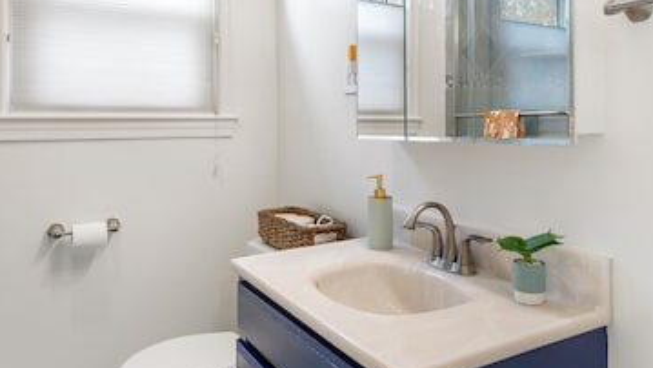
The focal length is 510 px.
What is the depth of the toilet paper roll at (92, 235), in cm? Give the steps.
Opposite edges: (71, 237), (109, 233)
True span ≈ 14.0 cm
Apparent span = √((109 − 71)² + (237 − 233)²) = 38 px
Distance = focal length × true span / apparent span = 510 × 14.0 / 38 = 187.9 cm
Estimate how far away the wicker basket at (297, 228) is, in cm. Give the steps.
Opposite edges: (257, 231), (344, 222)
True span ≈ 30.8 cm
Apparent span = √((344 − 257)² + (231 − 222)²) = 87 px
Distance = focal length × true span / apparent span = 510 × 30.8 / 87 = 180.6 cm
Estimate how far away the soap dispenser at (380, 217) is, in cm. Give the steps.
Opposite edges: (380, 174), (380, 250)
True span ≈ 22.0 cm
Apparent span = 250 − 174 = 76 px
Distance = focal length × true span / apparent span = 510 × 22.0 / 76 = 147.6 cm
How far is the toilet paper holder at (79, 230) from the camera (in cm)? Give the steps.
Opposite edges: (46, 233), (120, 228)
True span ≈ 27.3 cm
Apparent span = √((120 − 46)² + (233 − 228)²) = 74 px
Distance = focal length × true span / apparent span = 510 × 27.3 / 74 = 188.1 cm
